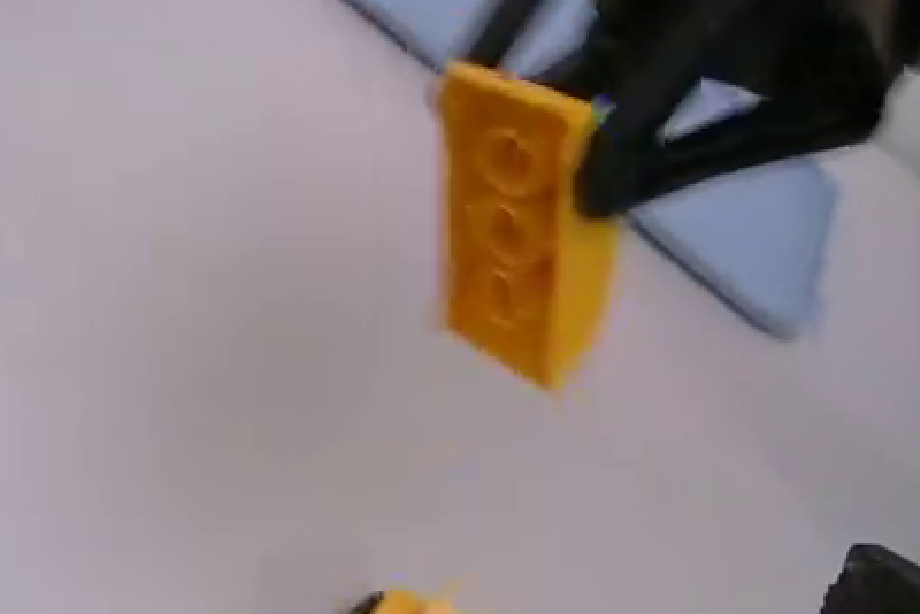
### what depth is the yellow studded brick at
around 17.7 cm

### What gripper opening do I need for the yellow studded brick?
around 3.4 cm

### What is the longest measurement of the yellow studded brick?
around 6.3 cm

